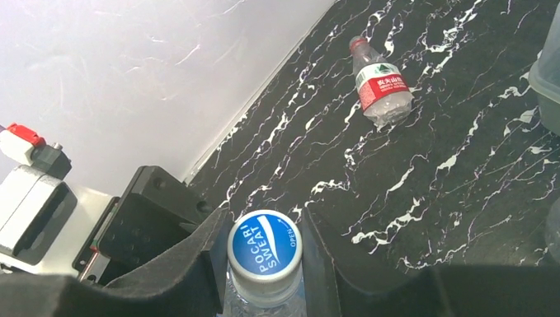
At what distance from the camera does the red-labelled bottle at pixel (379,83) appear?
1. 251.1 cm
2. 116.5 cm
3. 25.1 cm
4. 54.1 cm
4. 54.1 cm
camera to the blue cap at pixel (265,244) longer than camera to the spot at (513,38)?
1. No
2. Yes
1. No
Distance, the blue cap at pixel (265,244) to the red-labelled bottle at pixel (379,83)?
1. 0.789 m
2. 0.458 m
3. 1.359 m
2. 0.458 m
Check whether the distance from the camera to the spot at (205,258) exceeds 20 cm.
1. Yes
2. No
2. No
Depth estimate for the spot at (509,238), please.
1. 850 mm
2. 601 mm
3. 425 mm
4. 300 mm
3. 425 mm
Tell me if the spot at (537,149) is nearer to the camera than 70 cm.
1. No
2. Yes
2. Yes
